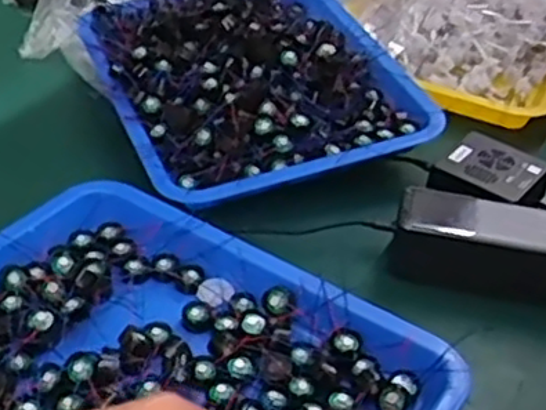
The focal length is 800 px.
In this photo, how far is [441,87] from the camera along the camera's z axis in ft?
2.677

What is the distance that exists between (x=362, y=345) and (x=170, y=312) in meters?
0.133

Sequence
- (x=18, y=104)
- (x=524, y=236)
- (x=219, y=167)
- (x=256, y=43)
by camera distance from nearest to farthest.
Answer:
(x=524, y=236)
(x=219, y=167)
(x=256, y=43)
(x=18, y=104)

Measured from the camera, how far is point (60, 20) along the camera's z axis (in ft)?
2.705

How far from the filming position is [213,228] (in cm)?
58.6

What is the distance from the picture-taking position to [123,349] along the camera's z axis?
0.506 meters

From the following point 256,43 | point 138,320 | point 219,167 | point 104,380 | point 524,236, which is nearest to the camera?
point 104,380

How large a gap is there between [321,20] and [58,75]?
278 mm

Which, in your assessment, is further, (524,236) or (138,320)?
(524,236)

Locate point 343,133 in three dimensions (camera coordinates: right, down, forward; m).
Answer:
(0.063, -0.064, 0.718)

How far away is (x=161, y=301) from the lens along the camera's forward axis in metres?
0.562

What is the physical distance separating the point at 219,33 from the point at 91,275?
0.309 metres

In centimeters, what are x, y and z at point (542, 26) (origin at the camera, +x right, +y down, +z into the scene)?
(30.8, -20.4, 91.8)

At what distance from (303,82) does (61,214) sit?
25.3 centimetres

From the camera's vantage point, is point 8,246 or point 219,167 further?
point 219,167

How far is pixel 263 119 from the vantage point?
2.261ft

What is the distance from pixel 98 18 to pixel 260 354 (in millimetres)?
460

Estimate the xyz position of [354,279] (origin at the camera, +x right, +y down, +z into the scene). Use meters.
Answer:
(0.063, 0.058, 0.620)

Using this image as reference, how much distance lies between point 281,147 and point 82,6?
1.002 ft

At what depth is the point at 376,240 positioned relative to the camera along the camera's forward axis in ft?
2.068

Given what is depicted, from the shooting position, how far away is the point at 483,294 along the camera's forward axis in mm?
613

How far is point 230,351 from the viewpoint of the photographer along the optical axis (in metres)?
0.516

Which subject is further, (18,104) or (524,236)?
(18,104)
